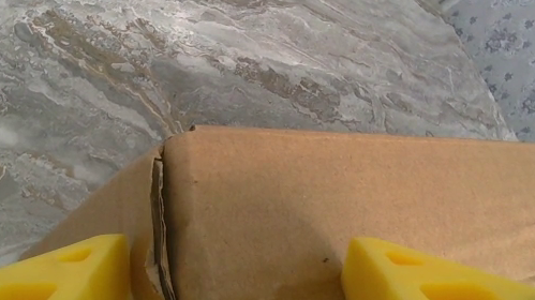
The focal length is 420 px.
- Is the robot's tool lined up with the cardboard at (239,220), allowing 20 mm of error?
[A] Yes
[B] No
- A
- What's the forward offset of the cardboard at (239,220) from the fingertips along the tool axis? No need to be exact.
- 5 mm
